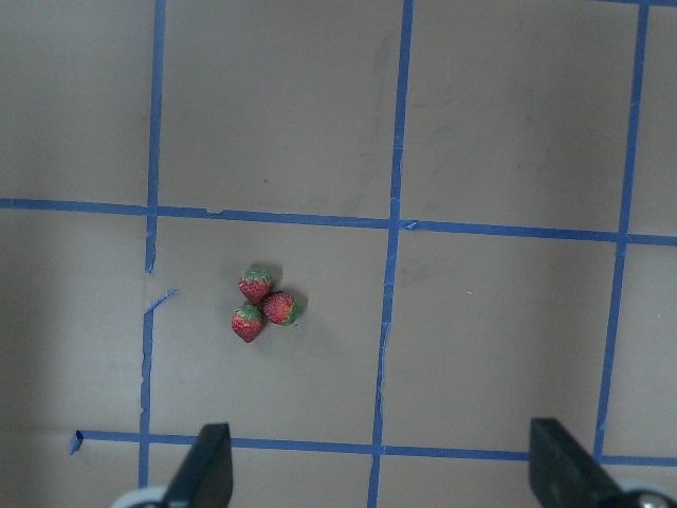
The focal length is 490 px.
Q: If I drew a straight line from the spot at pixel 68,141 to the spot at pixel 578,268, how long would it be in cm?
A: Approximately 51.9 centimetres
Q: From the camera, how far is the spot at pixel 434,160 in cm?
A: Approximately 48.4 centimetres
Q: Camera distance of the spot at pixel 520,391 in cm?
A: Approximately 50.5 centimetres
